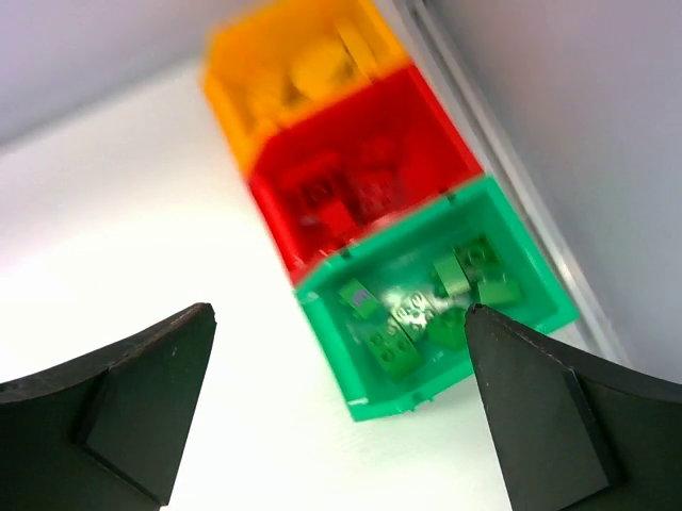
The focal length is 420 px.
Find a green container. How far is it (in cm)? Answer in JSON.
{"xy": [391, 263], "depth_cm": 36.9}
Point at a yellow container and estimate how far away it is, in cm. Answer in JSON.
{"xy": [294, 58], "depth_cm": 42.2}
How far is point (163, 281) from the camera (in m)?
0.423
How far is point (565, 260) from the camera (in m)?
0.395
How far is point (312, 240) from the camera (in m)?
0.374
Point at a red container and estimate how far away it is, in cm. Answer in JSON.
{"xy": [382, 151], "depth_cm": 39.5}
